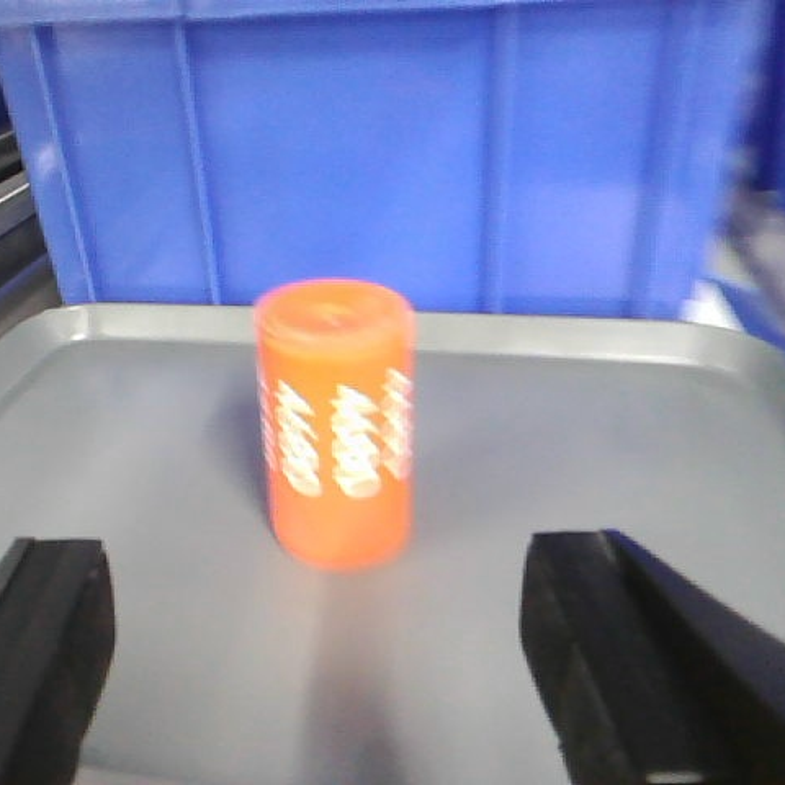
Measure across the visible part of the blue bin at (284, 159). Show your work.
Real size ≈ 31.8 cm
Edges: (23, 159), (731, 159)
Size in the image = 731 − 23 = 708 px
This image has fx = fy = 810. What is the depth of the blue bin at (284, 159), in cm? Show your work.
Distance from the camera = focal length × real size ÷ size in the image = 810 × 31.8 ÷ 708 = 36.4 cm
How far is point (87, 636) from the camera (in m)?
0.098
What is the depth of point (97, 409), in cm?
35.9
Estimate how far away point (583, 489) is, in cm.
29.5
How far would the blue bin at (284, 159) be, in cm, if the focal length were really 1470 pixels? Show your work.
Distance from the camera = focal length × real size ÷ size in the image = 1470 × 31.8 ÷ 708 = 66.0 cm
